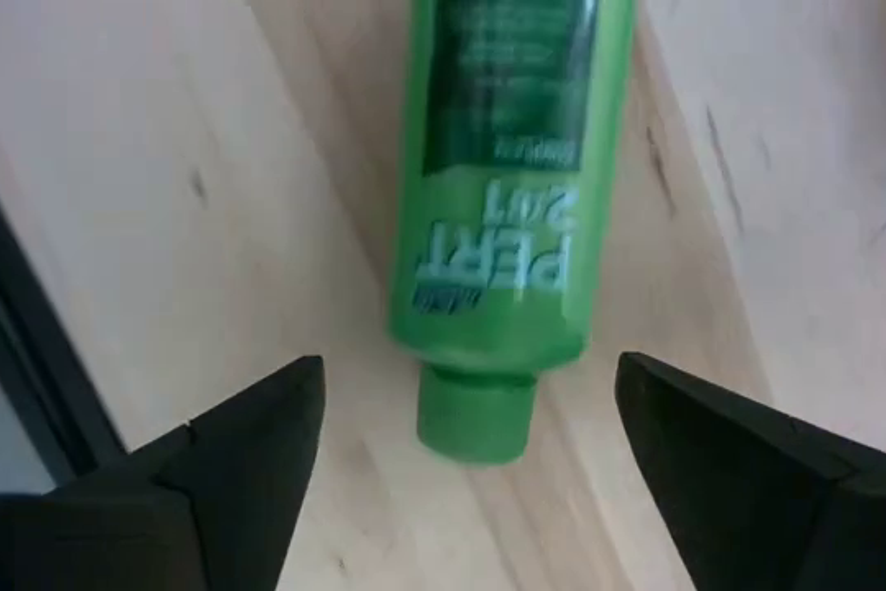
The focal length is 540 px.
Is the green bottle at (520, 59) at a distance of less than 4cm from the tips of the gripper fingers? No
